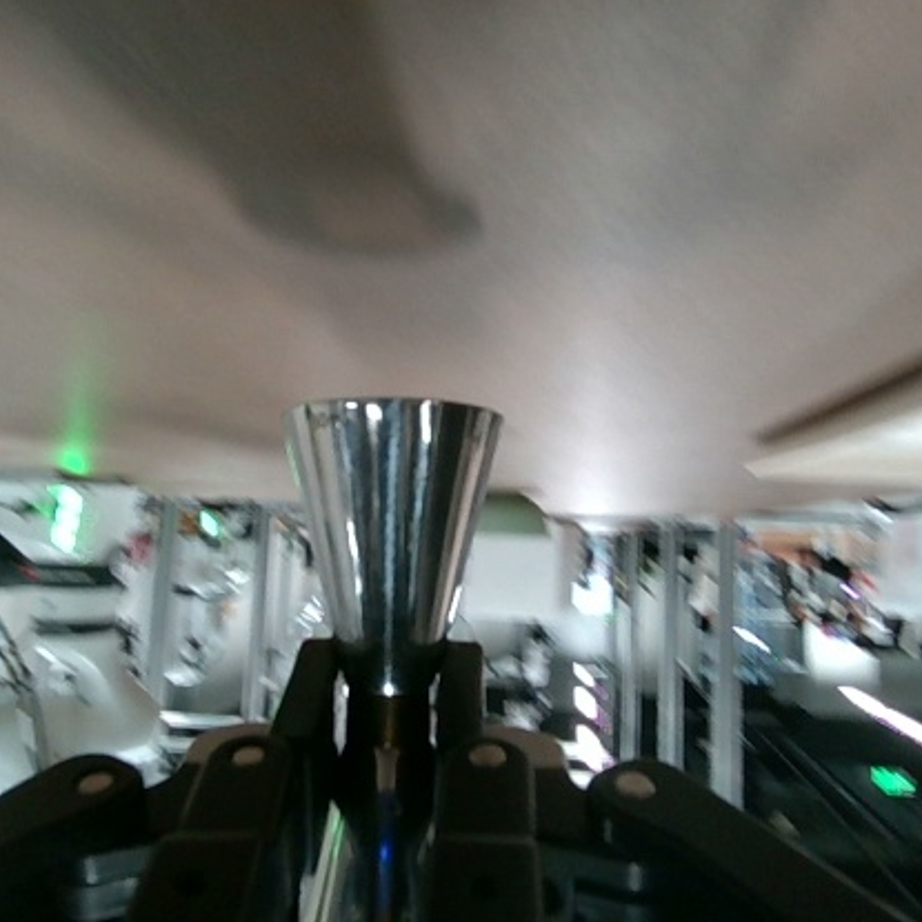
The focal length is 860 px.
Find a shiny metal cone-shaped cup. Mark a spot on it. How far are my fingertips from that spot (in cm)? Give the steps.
Where the fingertips would meet: pixel (388, 723), depth ≈ 16.4 cm
Shiny metal cone-shaped cup: pixel (394, 472), depth ≈ 14.4 cm
Forward = object depth − fingertip depth = 14.4 − 16.4 = -2.0 cm
Right of the fingertips ≈ 0.2 cm
Down from the fingertips ≈ -5.0 cm
Straight-line distance = √(forward² + right² + down²) = √((-2.0)² + 0.2² + (-5.0)²) = 5.4 cm
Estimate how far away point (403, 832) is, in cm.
14.0
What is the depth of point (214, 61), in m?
0.10
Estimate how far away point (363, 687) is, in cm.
14.5
